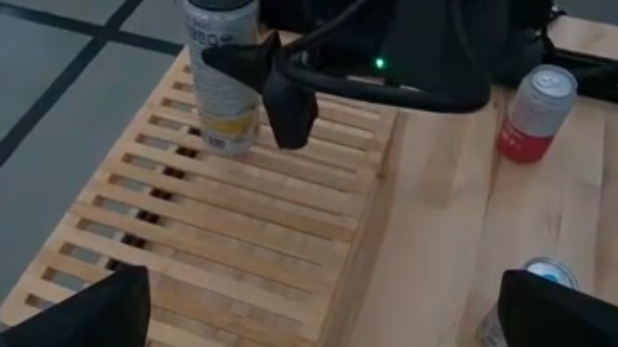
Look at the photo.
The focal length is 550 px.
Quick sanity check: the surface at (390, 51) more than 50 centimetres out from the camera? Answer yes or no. no
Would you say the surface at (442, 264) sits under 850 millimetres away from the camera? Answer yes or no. yes
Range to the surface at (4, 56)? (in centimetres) 207.4 centimetres
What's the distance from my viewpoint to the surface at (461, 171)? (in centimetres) 74.2 centimetres
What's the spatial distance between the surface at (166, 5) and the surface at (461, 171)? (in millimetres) 1881 millimetres
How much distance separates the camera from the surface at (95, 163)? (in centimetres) 176.8 centimetres
